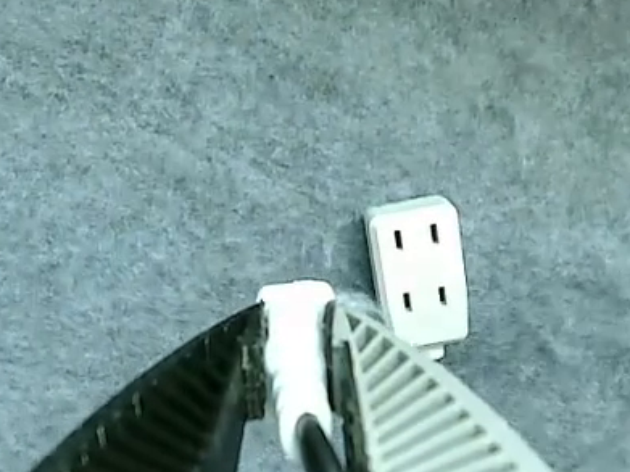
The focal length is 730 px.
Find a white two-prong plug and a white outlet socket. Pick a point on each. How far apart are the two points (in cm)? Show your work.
White two-prong plug: pixel (295, 377), depth ≈ 12.4 cm
White outlet socket: pixel (418, 268), depth ≈ 24.6 cm
Offset in the image plane ≈ 4.0 cm
Depth offset = 24.6 − 12.4 = 12.2 cm
Total distance = √(offset in the image plane² + depth offset²) = √(4.0² + 12.2²) = 12.8 cm
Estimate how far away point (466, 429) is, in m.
0.10
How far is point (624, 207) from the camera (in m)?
0.26
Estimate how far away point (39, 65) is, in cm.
23.8
